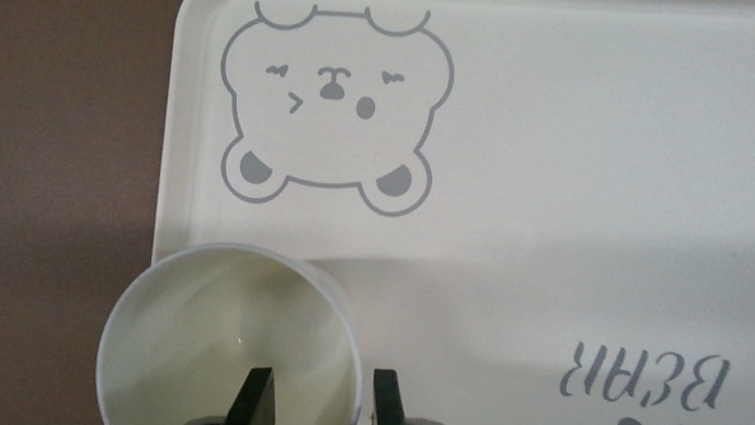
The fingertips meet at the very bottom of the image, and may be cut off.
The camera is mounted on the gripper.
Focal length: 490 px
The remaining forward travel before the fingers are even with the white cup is 3.8 cm.
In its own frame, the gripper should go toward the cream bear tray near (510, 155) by 7.7 cm to the right and 8.9 cm up.
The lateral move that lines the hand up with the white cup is 4.4 cm to the left.
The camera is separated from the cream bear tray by 20.9 cm.
